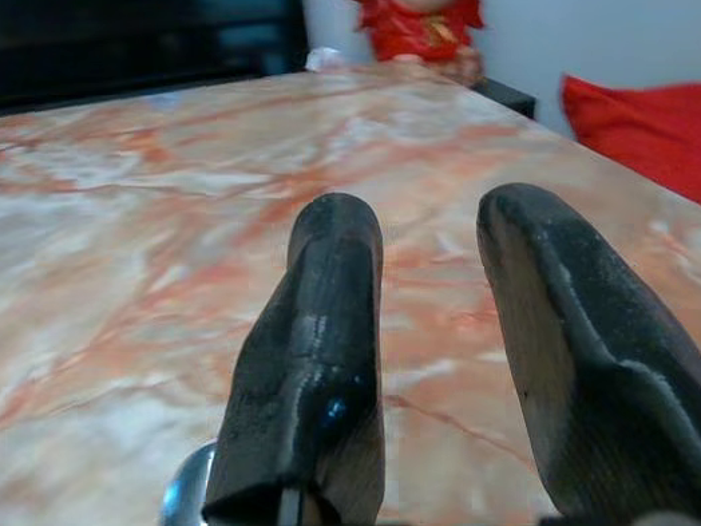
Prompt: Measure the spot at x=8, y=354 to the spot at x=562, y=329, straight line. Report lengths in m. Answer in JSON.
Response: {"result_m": 0.307}

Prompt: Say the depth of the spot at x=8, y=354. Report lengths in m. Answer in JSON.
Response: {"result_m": 0.292}

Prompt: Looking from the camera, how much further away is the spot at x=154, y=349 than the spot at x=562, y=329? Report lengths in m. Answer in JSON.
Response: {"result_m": 0.217}

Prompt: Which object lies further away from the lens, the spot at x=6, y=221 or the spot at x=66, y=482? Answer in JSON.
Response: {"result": "spot at x=6, y=221"}

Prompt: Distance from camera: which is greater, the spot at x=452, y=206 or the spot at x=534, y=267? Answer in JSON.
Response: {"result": "spot at x=452, y=206"}

